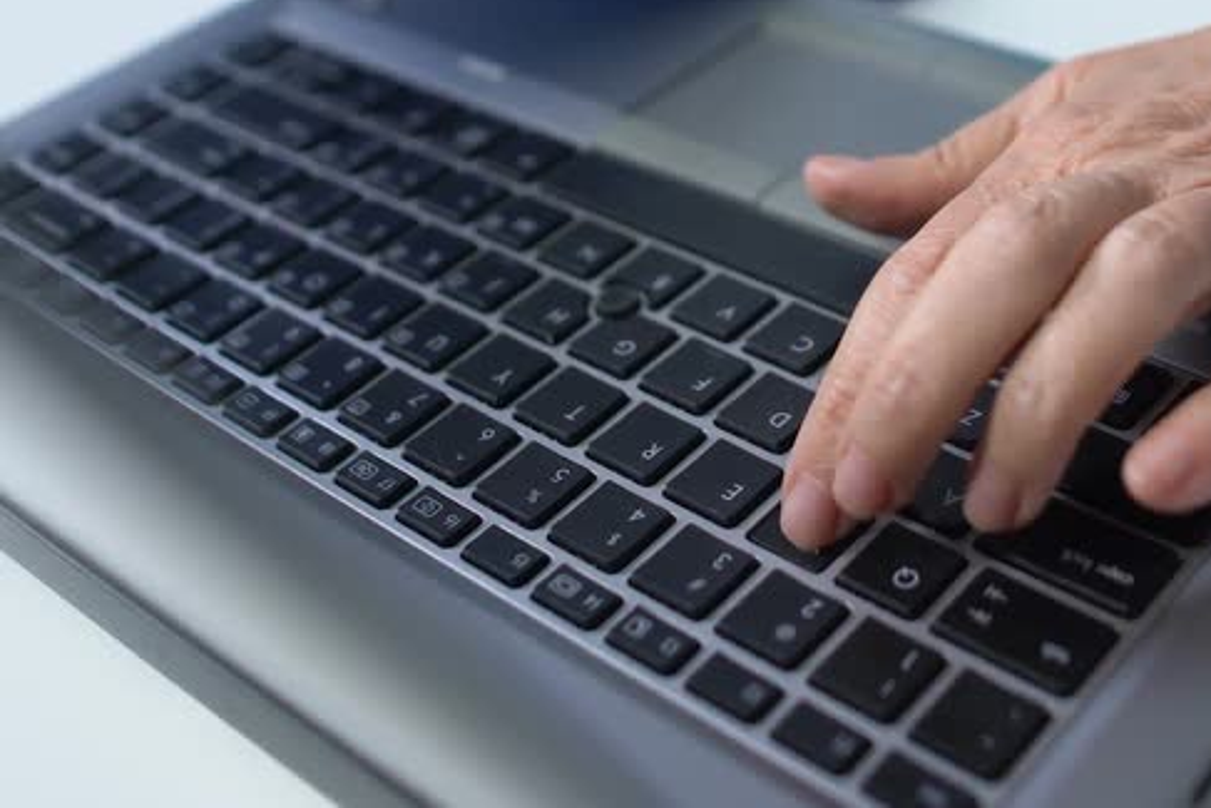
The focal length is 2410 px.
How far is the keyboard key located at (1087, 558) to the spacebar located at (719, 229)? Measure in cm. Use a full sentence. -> Taking depth into account, the keyboard key located at (1087, 558) and the spacebar located at (719, 229) are 9.7 cm apart.
